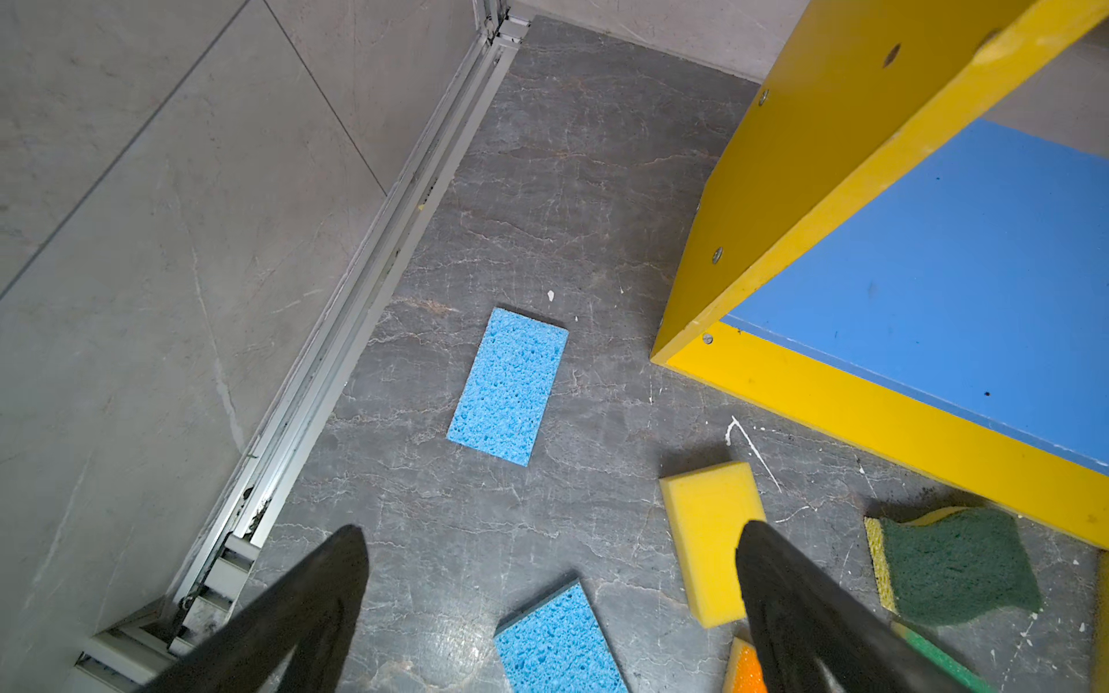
Q: Sweeping a vertical line from the image's left edge toward its right, would it reach the blue sponge near 498,412 before the yellow sponge near 710,499?
Options: no | yes
A: yes
Q: Which of the blue sponge near 498,412 or the yellow sponge near 710,499 could be slid right, as the camera sees it, without getting any closer to the other?
Options: the blue sponge | the yellow sponge
A: the yellow sponge
